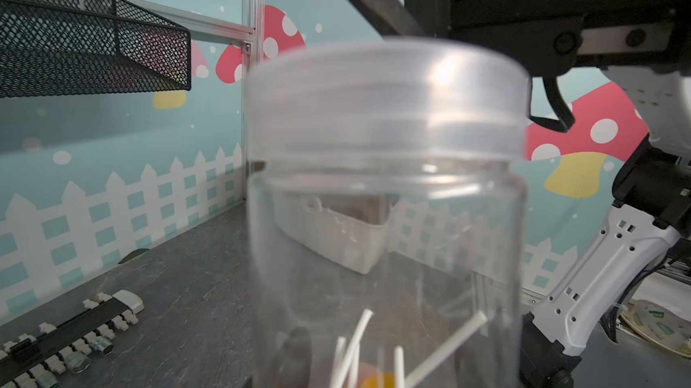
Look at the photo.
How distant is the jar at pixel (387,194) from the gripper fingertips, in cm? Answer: About 5.7 centimetres straight-line.
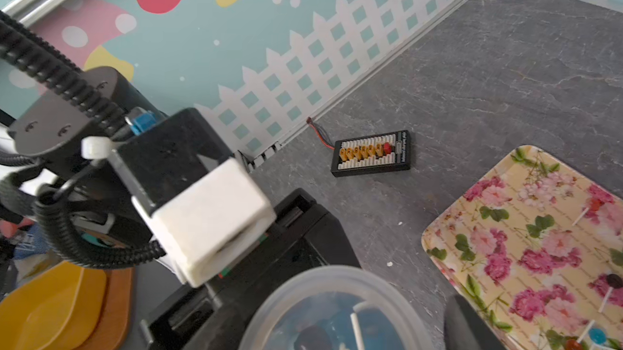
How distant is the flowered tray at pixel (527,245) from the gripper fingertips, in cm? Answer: About 39.4 centimetres straight-line.
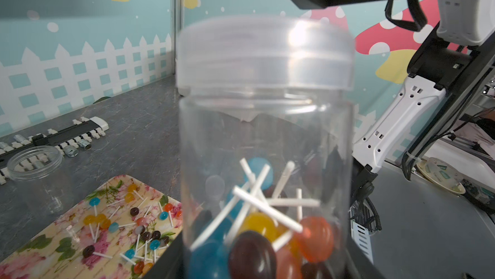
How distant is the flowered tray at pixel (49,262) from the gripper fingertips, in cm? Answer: About 38.1 centimetres straight-line.
